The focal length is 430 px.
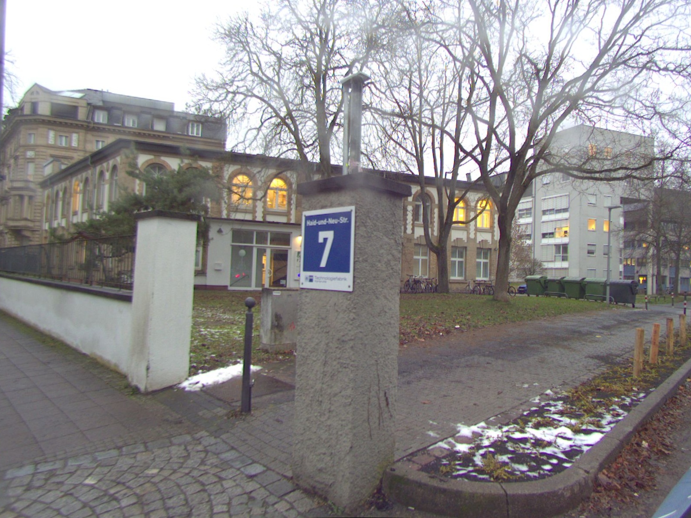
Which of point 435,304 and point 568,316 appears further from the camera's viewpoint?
point 435,304

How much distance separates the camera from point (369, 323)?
9.76 m

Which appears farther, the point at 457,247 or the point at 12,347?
the point at 457,247

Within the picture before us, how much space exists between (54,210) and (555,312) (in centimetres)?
3742

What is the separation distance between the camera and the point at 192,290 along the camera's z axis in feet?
16.5

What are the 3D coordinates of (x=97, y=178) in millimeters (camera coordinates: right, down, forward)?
(-15478, -4847, 27445)

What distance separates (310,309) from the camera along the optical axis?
12986mm

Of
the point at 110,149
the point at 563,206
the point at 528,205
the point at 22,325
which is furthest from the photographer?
the point at 528,205

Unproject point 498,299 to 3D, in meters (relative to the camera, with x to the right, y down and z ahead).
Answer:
(5.78, 1.46, 15.94)

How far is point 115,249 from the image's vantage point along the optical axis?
6.27 meters

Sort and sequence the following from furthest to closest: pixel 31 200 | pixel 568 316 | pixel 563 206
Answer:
pixel 563 206 > pixel 31 200 > pixel 568 316

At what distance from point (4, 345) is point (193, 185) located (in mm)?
11573

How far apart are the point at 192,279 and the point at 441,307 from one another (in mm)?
10383

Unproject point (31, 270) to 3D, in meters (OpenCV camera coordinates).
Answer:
(-7.44, 0.26, 10.50)

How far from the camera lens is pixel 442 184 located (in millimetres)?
23976

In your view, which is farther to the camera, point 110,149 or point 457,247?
point 457,247

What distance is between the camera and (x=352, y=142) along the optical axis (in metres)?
2.93

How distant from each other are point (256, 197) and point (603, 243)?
46122mm

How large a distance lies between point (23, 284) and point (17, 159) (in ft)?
157

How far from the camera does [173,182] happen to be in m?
18.6

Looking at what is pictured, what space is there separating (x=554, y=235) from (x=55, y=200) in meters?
54.8

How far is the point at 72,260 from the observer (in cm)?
790

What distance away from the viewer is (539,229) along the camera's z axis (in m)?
57.8
